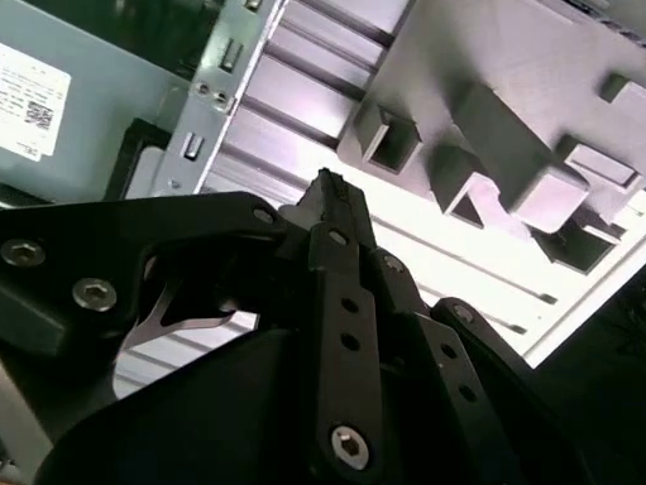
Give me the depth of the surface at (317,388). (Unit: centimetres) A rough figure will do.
I'd estimate 7 cm.
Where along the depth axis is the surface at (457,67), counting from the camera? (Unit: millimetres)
Estimated at 330 mm.
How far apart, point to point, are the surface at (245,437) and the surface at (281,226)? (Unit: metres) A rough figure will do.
Looks like 0.06 m.
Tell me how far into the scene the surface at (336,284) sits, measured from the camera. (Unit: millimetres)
Estimated at 100 mm.
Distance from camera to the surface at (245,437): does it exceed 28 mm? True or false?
true
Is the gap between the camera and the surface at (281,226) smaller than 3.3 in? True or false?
false
